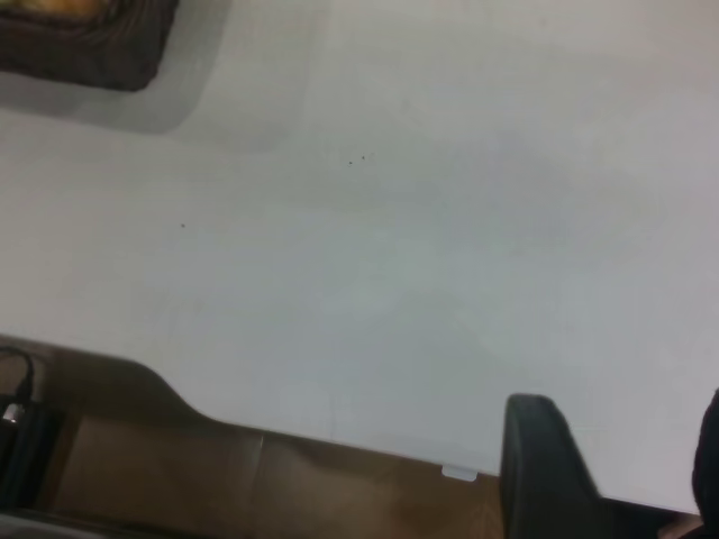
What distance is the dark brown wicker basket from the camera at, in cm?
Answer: 38.3 cm
